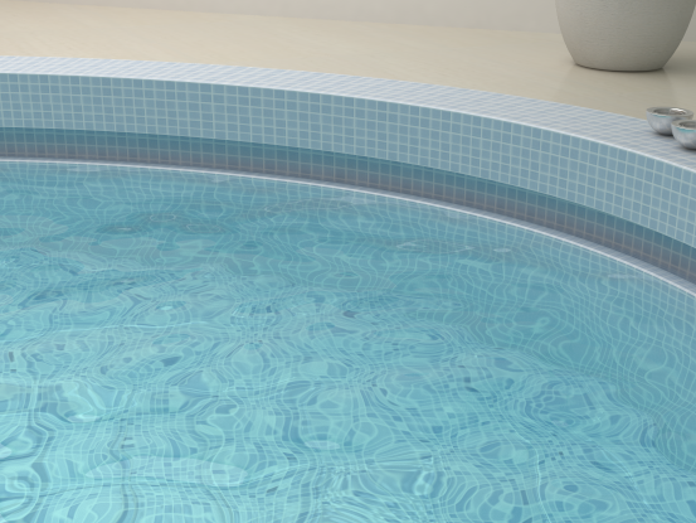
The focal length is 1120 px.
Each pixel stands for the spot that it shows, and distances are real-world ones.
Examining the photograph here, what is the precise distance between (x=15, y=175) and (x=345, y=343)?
6.34ft

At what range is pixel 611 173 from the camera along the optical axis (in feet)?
10.6

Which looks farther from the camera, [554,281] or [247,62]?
[247,62]

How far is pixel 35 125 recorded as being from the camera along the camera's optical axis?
4.25m

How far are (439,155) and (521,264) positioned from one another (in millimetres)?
631

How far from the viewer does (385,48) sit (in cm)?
537

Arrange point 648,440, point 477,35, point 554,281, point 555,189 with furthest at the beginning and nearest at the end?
1. point 477,35
2. point 555,189
3. point 554,281
4. point 648,440

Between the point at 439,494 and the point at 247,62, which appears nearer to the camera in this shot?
the point at 439,494

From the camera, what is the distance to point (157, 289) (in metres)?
3.03

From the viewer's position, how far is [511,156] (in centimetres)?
352

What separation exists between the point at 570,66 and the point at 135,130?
1.97 m

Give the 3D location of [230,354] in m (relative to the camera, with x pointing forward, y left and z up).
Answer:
(2.62, 0.27, -0.22)

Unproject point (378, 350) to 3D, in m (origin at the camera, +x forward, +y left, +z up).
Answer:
(2.64, -0.07, -0.21)

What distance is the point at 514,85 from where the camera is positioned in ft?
14.8

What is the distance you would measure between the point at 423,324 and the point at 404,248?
0.60 meters

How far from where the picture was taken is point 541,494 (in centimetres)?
202

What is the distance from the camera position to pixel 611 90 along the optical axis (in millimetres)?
4432

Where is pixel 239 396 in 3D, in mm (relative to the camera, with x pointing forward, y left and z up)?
(2412, 233, -291)

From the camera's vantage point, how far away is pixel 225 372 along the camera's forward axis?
253 cm

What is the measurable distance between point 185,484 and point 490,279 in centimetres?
131

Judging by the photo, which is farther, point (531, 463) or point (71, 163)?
point (71, 163)

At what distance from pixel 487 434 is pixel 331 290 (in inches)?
35.0

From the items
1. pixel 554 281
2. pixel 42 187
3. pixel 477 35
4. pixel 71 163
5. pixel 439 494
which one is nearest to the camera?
pixel 439 494
